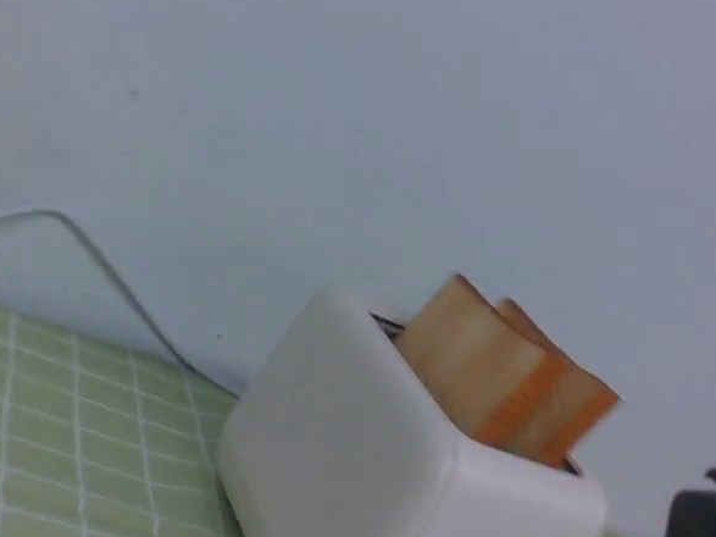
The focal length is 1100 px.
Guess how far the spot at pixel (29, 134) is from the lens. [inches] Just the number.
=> 30
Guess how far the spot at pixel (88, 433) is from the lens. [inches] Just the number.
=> 27
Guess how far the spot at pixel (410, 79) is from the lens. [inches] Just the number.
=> 32
